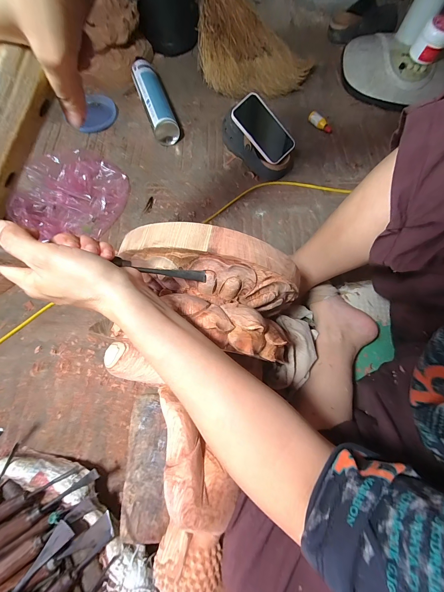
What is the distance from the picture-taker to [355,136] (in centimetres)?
65.5

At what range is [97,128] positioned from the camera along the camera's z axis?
2.175ft

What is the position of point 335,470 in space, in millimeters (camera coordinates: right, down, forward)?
(81, 125, 179)

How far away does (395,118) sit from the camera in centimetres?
66.4

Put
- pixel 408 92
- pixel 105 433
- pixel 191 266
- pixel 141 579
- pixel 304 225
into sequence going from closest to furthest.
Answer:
pixel 191 266, pixel 141 579, pixel 105 433, pixel 304 225, pixel 408 92

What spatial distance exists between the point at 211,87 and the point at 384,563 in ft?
3.035

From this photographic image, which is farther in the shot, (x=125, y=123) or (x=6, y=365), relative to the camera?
(x=125, y=123)

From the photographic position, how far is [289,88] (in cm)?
70.0

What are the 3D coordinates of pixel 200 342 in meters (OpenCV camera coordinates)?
(-0.018, 0.038, 0.209)

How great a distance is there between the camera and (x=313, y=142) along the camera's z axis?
0.648m

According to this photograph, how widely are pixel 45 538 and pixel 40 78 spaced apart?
0.485 m

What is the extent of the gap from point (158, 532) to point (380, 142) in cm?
89.7

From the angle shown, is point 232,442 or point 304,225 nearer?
point 232,442

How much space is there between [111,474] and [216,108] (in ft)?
2.872

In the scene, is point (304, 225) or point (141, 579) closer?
point (141, 579)

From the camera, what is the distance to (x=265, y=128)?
552 mm

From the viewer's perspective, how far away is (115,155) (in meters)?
0.639

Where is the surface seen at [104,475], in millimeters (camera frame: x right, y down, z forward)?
(-188, 287, 400)

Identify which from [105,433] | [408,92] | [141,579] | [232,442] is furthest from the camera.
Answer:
[408,92]

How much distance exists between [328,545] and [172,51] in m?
1.122

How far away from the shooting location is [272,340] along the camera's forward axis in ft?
0.931

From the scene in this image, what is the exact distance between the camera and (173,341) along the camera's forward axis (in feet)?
0.635

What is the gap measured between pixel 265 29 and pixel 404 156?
765 millimetres
